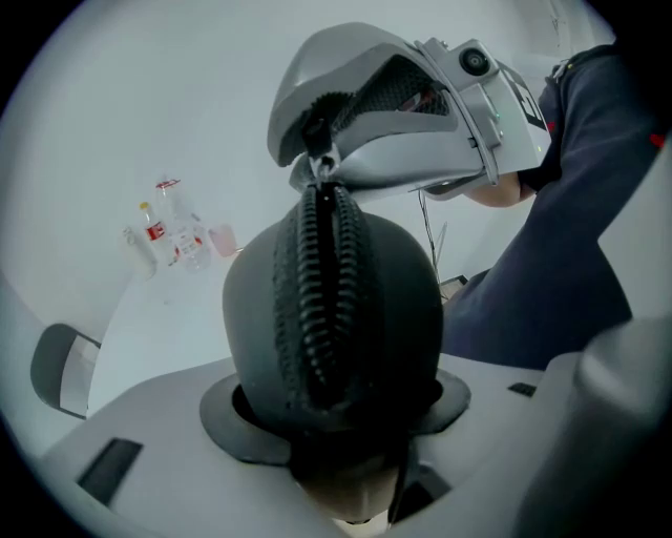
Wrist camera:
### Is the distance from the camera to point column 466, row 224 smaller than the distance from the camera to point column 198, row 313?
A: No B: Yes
A

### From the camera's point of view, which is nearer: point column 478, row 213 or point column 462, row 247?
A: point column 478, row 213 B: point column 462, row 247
A

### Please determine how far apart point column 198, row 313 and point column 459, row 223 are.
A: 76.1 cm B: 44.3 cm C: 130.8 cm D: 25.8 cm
C

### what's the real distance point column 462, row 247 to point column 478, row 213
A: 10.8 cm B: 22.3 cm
B

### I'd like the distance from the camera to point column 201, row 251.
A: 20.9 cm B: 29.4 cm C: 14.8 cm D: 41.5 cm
D

